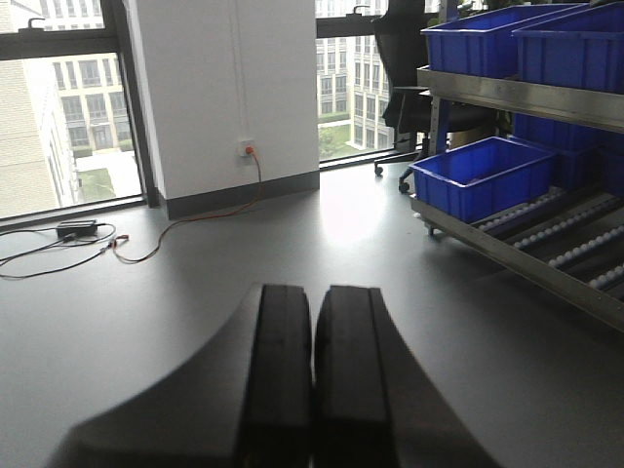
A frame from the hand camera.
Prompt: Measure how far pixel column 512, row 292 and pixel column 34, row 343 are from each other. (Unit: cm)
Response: 163.9 cm

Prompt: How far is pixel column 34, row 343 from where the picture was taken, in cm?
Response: 158.5 cm

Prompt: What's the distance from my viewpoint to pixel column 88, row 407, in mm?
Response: 1319 mm

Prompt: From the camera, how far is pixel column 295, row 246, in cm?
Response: 213.1 cm

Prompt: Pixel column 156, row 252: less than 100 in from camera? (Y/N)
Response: Y

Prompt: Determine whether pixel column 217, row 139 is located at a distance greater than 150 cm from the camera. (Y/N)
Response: Y

